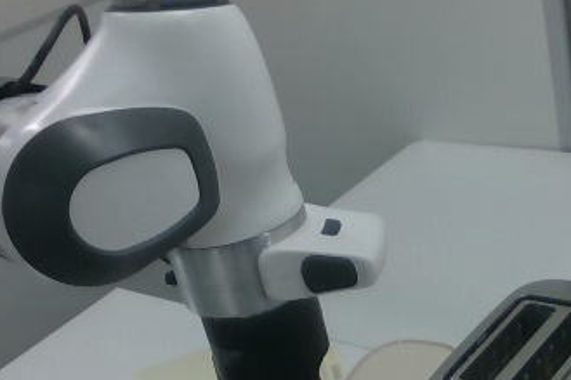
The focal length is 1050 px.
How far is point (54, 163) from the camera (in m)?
0.514
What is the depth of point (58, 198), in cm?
51.5
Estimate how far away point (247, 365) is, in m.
0.646
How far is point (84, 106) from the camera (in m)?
0.530
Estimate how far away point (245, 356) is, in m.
0.643
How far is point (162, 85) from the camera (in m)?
0.547
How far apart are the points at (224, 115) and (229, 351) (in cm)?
15.0
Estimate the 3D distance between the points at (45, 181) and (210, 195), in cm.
9.0
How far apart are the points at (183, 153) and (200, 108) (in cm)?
3.1
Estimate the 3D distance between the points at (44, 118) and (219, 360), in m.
0.193
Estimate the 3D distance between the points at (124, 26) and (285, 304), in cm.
19.3
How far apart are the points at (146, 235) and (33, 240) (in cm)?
5.5
